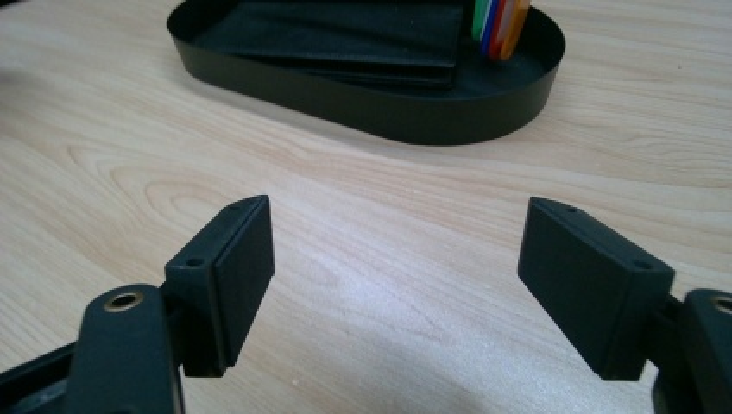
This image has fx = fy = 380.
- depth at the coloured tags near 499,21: 9.4 in
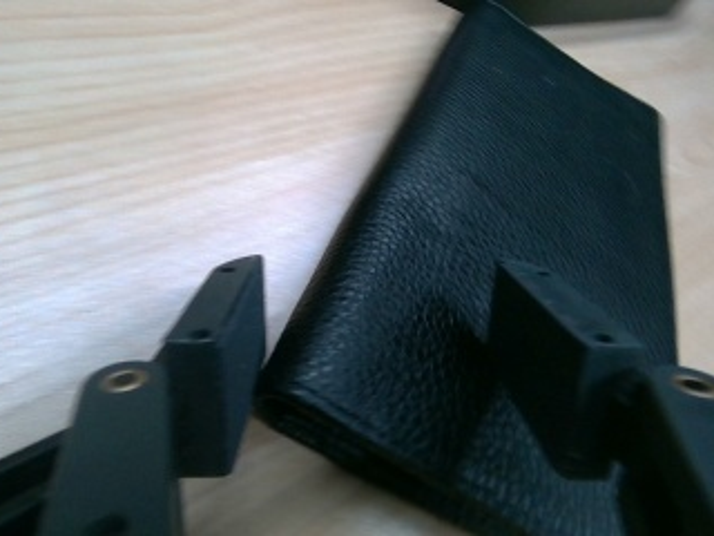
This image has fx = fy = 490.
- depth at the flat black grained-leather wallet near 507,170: 6.0 in
